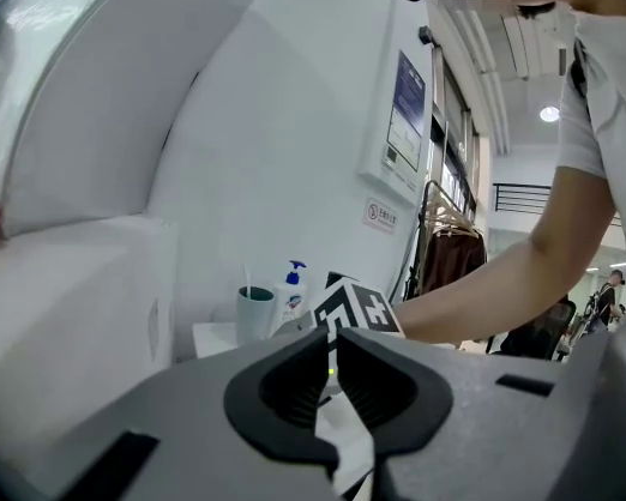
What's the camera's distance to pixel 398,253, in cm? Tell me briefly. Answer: The range from the camera to pixel 398,253 is 89.7 cm.
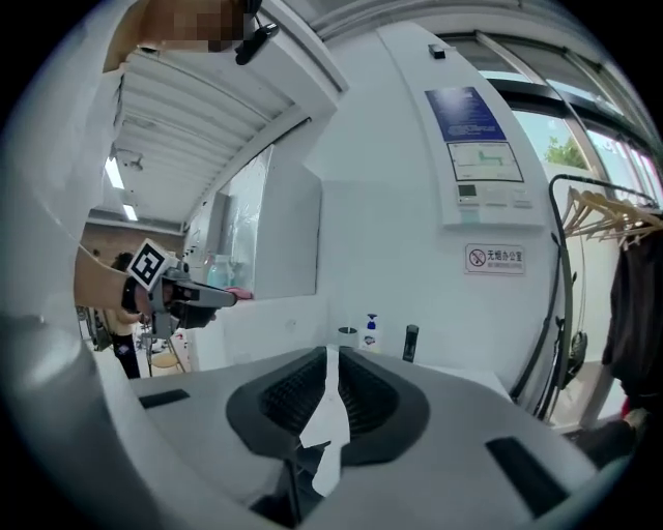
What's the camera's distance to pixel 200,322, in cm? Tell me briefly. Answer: The range from the camera to pixel 200,322 is 22.9 cm.
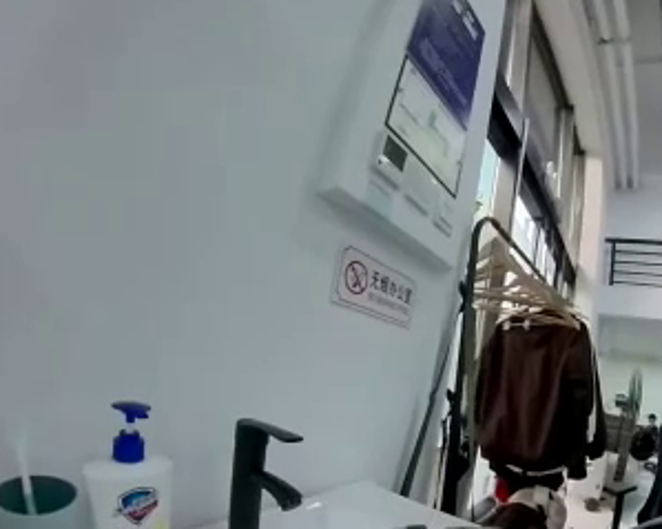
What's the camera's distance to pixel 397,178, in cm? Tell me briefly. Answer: The range from the camera to pixel 397,178 is 68.6 cm.
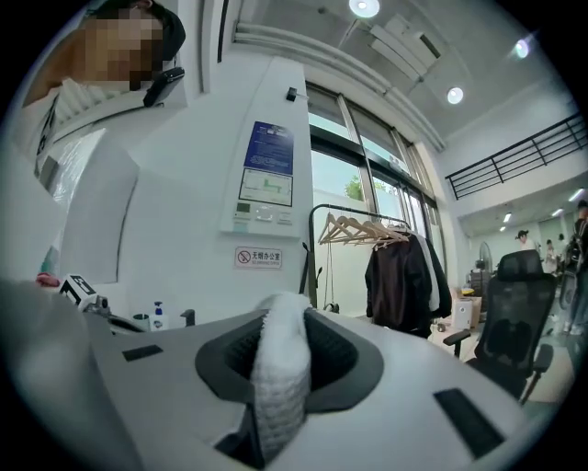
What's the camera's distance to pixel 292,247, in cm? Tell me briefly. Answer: The range from the camera to pixel 292,247 is 77.8 cm.
